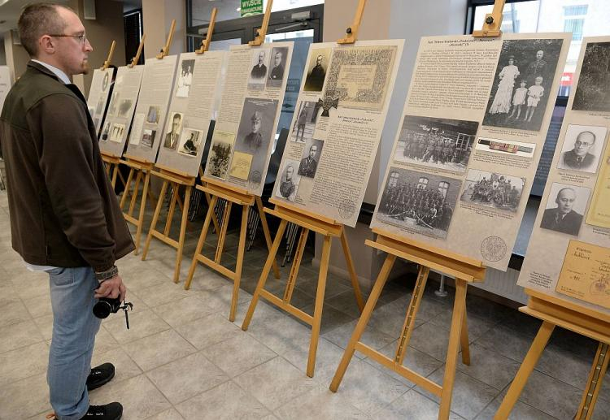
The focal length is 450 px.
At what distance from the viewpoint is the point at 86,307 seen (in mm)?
1733

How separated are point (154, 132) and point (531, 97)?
3.15 m

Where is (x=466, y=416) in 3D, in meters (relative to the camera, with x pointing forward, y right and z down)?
(2.11, 0.76, 0.97)

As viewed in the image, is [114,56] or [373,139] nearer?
[373,139]

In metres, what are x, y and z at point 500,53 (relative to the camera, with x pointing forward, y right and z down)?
(1.80, 0.78, -0.63)

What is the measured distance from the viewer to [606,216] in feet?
4.89

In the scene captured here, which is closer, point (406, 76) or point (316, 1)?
point (406, 76)

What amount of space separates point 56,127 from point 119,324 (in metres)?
1.76

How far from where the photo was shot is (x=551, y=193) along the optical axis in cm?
162

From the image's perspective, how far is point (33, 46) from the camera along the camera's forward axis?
62.2 inches

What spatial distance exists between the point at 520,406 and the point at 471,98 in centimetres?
151

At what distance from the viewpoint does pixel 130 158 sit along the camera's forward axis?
13.8ft

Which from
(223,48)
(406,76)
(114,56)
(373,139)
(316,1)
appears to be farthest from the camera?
(114,56)

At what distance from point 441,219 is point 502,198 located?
26cm

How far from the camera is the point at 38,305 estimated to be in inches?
121

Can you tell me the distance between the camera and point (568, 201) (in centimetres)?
158

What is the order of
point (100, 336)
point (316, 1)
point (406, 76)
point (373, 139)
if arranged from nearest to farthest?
point (373, 139) < point (100, 336) < point (406, 76) < point (316, 1)

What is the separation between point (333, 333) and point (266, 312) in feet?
1.65

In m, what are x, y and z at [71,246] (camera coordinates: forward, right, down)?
(1.61, -0.84, 0.13)

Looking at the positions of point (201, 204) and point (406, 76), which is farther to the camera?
point (201, 204)

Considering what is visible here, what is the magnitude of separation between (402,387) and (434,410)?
0.67 feet

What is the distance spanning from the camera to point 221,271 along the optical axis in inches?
120

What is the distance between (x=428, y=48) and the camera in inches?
79.7
